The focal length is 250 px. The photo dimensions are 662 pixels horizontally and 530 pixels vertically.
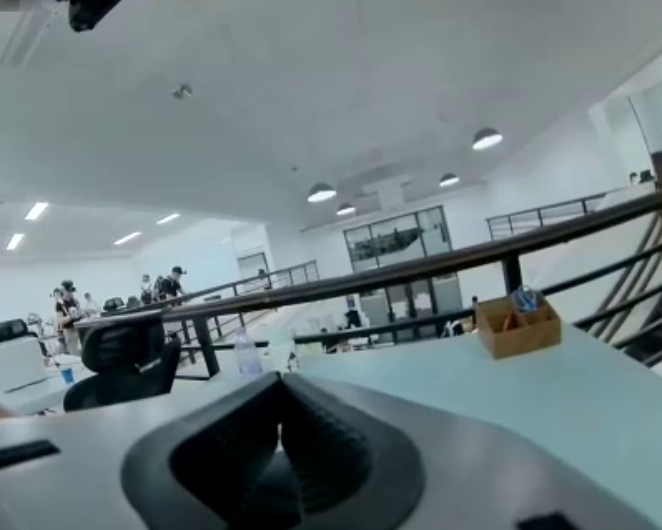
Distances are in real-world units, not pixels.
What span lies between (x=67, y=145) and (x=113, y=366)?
2626mm

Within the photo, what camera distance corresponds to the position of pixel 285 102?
10.873 feet

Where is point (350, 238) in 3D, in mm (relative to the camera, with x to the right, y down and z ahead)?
(546, -743, 7082)

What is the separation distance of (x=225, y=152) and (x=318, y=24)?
247.1 centimetres

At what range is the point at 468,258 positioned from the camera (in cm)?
90.2

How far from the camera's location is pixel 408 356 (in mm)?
839

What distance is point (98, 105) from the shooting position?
5.536 ft

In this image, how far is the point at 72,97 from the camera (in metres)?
1.39

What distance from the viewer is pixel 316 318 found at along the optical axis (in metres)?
7.84

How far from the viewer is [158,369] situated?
2.307 ft

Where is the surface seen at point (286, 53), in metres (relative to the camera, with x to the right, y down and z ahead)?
(-0.444, -2.585, 2.455)

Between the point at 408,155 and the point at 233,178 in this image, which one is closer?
the point at 233,178

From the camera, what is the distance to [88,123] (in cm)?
164.4

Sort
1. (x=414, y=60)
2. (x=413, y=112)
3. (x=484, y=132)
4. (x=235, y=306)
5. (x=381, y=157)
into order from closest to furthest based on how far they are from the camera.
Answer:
(x=235, y=306) → (x=414, y=60) → (x=484, y=132) → (x=413, y=112) → (x=381, y=157)

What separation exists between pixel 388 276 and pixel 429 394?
0.48m

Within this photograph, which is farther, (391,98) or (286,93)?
(391,98)

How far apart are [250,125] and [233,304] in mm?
3591

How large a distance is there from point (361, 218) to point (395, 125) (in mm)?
2817

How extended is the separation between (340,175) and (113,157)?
527.6cm

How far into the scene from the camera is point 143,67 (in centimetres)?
175.7

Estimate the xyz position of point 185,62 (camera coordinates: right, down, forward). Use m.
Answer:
(-1.538, -2.278, 1.986)

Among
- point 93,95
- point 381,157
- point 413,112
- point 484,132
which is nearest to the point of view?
point 93,95

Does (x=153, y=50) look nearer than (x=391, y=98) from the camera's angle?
Yes
